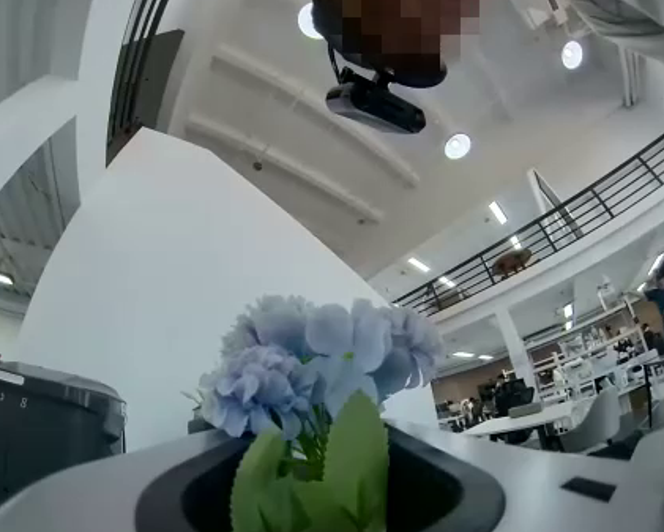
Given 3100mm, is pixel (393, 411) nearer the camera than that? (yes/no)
Yes.
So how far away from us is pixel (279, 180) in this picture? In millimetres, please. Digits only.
5608
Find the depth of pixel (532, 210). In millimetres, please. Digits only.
5679
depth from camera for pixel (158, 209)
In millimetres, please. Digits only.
1689
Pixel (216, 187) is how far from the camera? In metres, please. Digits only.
2.252
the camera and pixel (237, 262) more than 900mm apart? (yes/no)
Yes.
